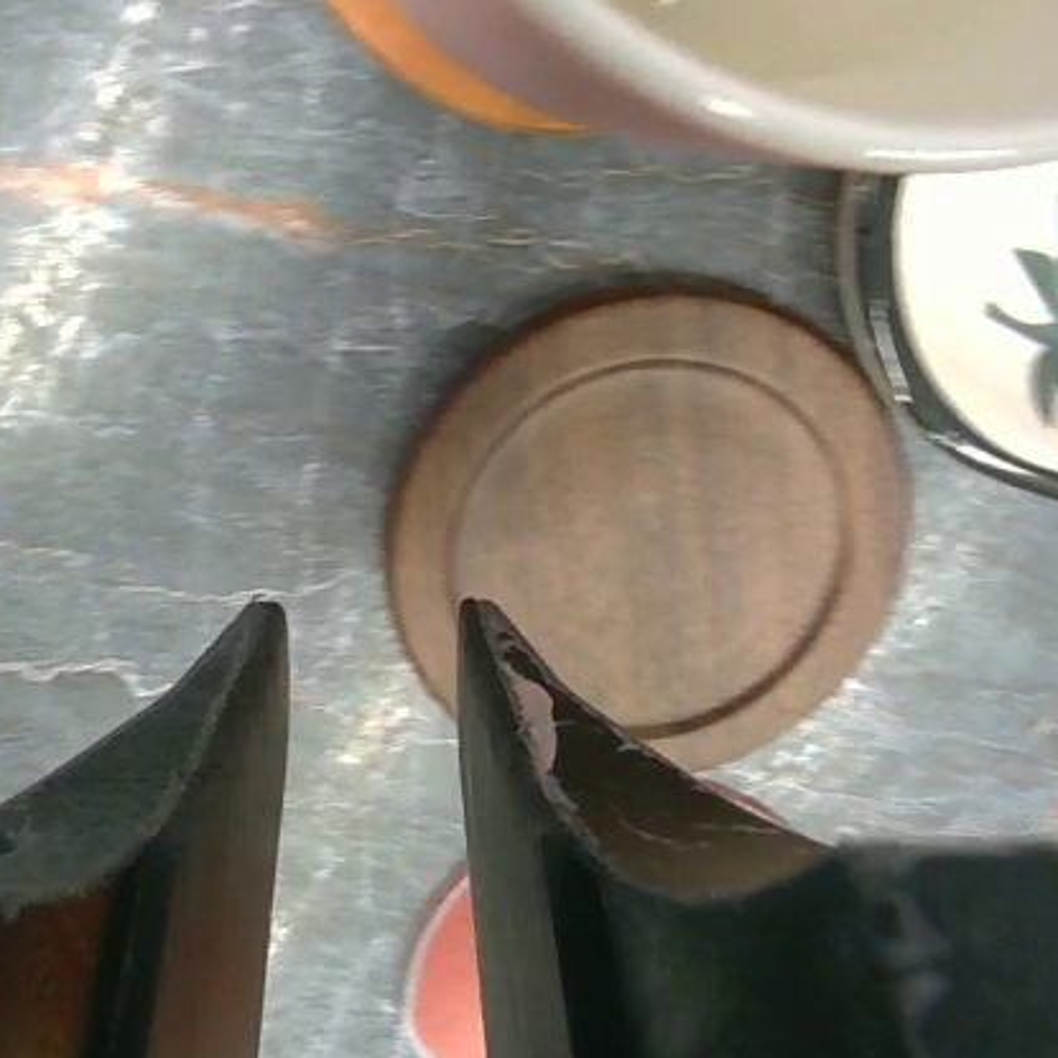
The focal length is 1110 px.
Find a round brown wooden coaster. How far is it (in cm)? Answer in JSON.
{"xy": [653, 511], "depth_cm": 19.1}
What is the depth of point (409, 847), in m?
0.211
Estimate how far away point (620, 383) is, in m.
0.182
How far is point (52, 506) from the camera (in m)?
0.186
